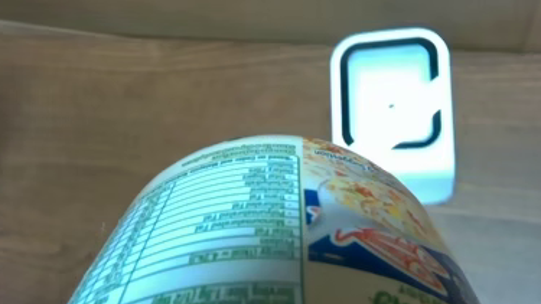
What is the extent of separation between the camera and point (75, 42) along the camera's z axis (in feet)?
1.986

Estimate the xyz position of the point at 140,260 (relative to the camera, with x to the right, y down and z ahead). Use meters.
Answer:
(-0.019, 0.016, 0.069)

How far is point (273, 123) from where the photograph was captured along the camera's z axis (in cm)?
46.3

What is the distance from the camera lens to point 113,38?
586 millimetres

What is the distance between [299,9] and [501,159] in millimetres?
232

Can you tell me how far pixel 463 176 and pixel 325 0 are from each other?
0.663ft

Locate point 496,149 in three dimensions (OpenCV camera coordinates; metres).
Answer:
(0.189, -0.002, 0.388)

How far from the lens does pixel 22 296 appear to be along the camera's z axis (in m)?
0.458

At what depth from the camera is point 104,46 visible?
0.584 m

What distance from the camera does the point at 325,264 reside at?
0.063 m

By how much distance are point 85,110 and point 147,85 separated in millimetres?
81

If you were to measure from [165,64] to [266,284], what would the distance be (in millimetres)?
509

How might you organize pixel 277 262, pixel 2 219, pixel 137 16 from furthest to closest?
1. pixel 137 16
2. pixel 2 219
3. pixel 277 262

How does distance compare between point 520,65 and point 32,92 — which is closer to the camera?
point 520,65

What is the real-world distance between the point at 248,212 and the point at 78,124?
516 mm

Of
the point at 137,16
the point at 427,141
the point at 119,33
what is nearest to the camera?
the point at 427,141

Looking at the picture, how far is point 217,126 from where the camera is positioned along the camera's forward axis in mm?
481

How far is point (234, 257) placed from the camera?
0.210 feet

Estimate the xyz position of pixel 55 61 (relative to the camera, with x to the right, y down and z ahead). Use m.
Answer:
(-0.274, -0.116, 0.600)

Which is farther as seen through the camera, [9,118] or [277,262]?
[9,118]

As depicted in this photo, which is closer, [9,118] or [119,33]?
[9,118]

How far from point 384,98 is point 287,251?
0.301 meters

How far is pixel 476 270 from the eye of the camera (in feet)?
1.155
